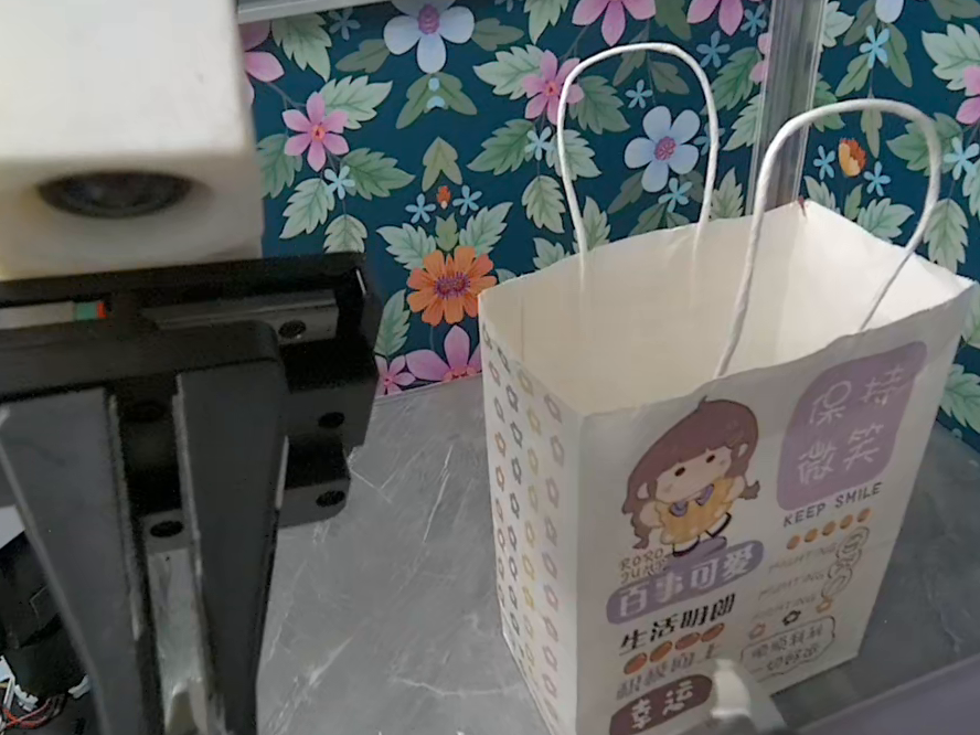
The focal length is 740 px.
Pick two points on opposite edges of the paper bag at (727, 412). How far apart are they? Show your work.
True size ≈ 28.1 cm
Edges: (687, 227), (787, 685)
Apparent size = sqrt((787 - 687)^2 + (685 - 227)^2) = 469 px
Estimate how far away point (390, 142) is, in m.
0.760
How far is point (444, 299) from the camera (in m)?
0.854
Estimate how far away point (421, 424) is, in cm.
75.9
